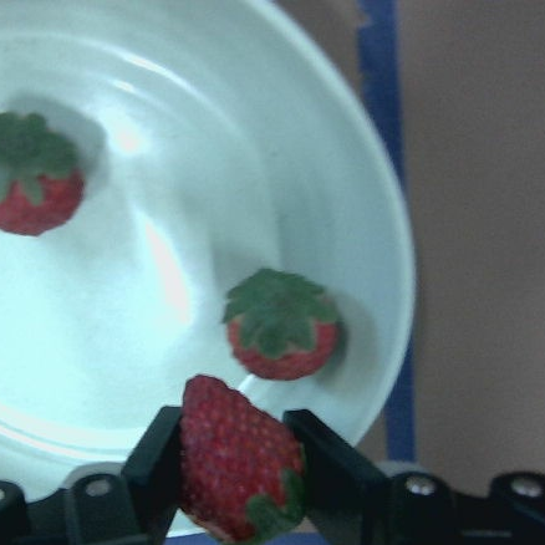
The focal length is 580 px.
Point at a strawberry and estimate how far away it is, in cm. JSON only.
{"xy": [20, 173], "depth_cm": 15.1}
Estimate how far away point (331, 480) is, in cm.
12.0
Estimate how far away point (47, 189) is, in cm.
15.5
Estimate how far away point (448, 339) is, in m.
0.188
